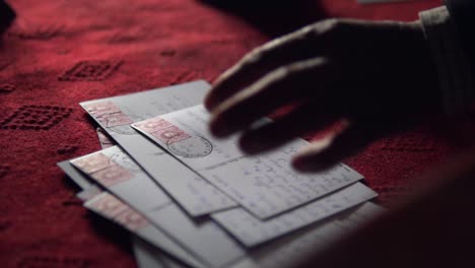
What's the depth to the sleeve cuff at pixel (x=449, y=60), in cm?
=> 48.5 cm
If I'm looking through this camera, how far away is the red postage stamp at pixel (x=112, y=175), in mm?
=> 517 mm
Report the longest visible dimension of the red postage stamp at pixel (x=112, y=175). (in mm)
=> 27 mm
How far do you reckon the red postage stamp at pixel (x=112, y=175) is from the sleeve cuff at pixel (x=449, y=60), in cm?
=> 24.0 cm
